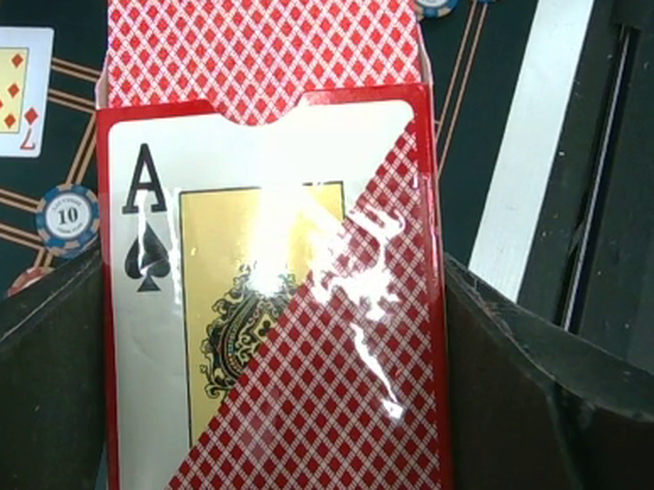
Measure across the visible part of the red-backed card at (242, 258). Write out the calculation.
Real size ≈ 6.7 cm
Endpoints: (109, 264), (438, 250)
Apparent size = √((438 - 109)² + (264 - 250)²) = 329 px
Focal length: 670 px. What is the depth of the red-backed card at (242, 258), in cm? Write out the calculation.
Depth = focal length · real size / apparent size = 670 · 6.7 / 329 = 13.6 cm
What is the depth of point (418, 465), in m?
0.047
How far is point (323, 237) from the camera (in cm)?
13.5
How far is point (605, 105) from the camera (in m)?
0.434
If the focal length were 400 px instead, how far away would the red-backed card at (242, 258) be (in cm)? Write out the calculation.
Depth = focal length · real size / apparent size = 400 · 6.7 / 329 = 8.1 cm
